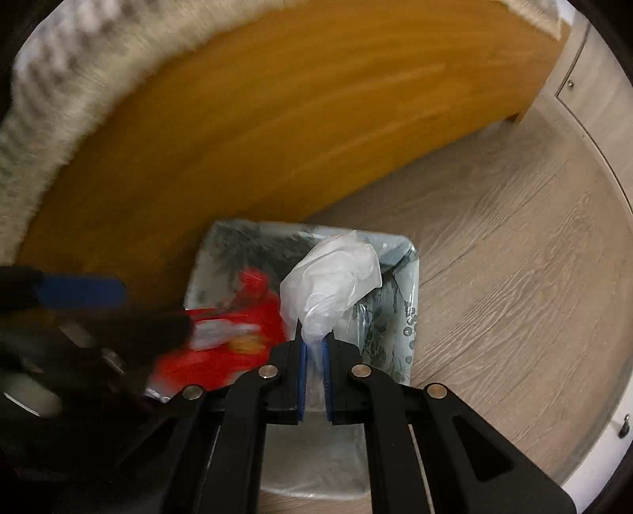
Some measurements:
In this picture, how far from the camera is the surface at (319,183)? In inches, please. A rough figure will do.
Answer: Roughly 12 inches
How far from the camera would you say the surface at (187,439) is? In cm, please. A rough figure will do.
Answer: Roughly 5 centimeters
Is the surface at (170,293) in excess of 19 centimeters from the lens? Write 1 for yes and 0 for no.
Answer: 1
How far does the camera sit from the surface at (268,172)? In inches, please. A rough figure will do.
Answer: Roughly 9 inches
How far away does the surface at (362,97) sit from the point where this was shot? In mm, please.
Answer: Roughly 190 millimeters
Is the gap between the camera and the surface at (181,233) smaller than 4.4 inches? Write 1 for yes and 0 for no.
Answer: 0
